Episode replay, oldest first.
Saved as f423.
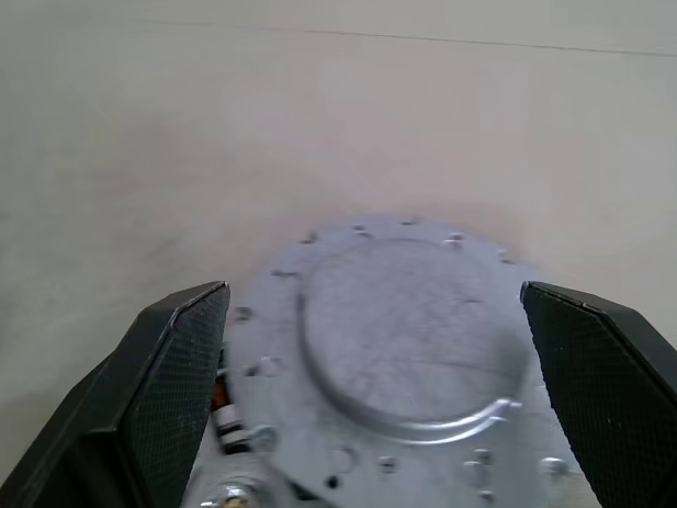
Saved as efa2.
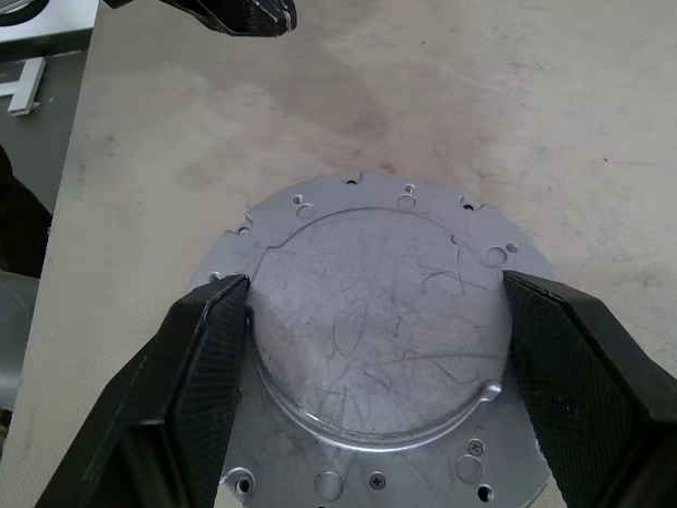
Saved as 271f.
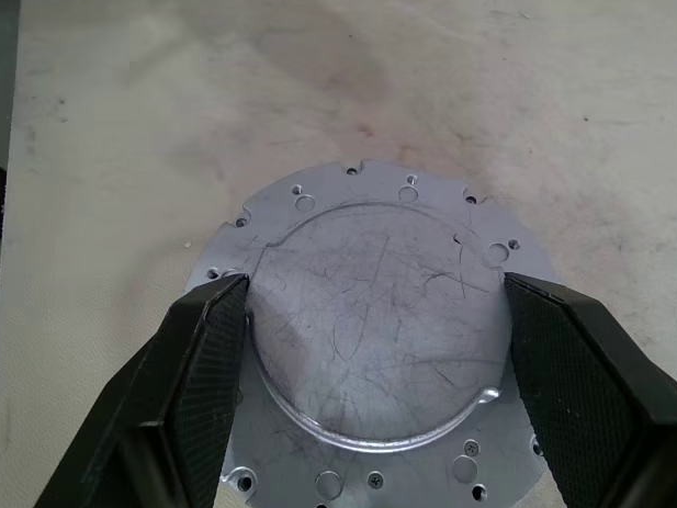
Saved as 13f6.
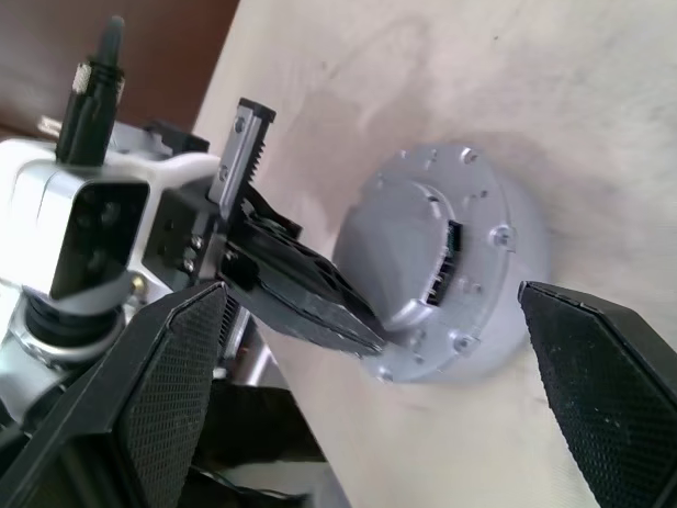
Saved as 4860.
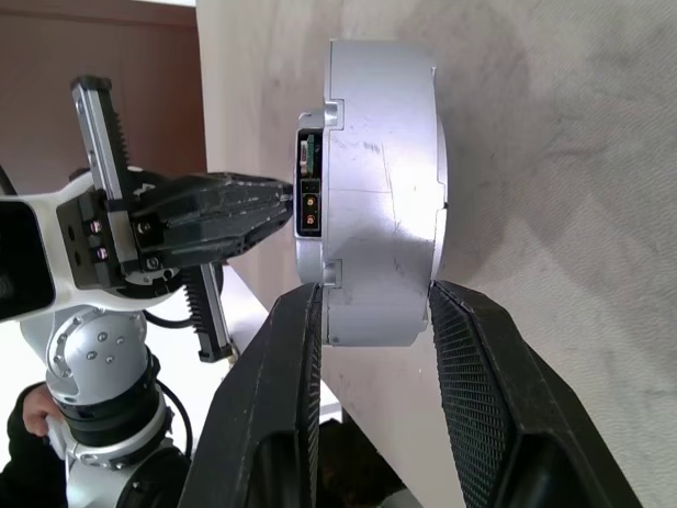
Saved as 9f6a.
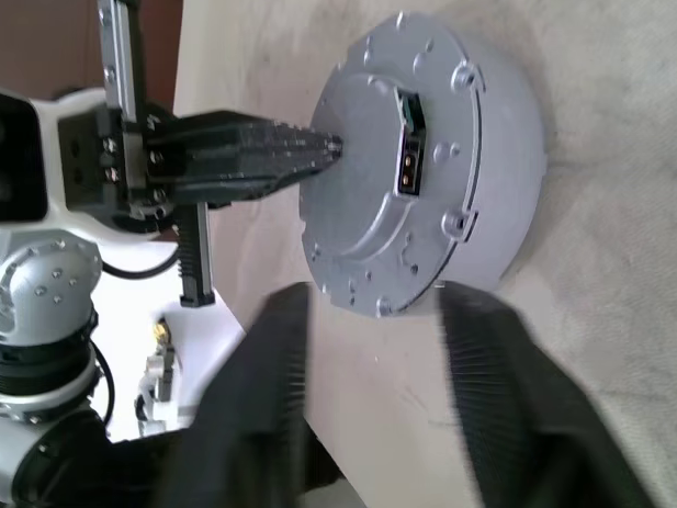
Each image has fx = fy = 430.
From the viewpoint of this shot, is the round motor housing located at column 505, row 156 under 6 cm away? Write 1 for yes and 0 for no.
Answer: 0
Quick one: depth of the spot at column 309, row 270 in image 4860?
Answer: Looks like 10.7 cm.
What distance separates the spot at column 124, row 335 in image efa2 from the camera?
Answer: Maybe 13.8 cm.
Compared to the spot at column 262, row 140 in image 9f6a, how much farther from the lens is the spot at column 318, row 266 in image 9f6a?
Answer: About 2.4 cm.
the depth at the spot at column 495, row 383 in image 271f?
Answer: It's roughly 9.0 cm from the lens.
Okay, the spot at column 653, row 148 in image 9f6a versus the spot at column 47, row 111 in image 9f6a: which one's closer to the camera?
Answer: I'd say the spot at column 653, row 148 in image 9f6a.
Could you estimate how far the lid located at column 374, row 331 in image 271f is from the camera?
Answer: Depth: 9.3 cm.
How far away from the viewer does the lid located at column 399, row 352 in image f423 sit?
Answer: Looks like 10.0 cm.
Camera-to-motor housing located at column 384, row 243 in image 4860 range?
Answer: The camera is 9.9 cm from the motor housing located at column 384, row 243 in image 4860.
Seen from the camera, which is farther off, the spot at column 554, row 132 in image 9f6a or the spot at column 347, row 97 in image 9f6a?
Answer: The spot at column 347, row 97 in image 9f6a is deeper.
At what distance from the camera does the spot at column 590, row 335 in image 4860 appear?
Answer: Depth: 11.6 cm.
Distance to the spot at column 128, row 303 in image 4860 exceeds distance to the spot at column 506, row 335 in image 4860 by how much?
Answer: Looks like 10.9 cm.
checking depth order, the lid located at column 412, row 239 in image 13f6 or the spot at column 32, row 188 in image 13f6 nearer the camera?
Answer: Looks like the spot at column 32, row 188 in image 13f6.
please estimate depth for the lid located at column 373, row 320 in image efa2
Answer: It's 9.4 cm away.
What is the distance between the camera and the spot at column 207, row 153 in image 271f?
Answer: Around 15.7 cm.
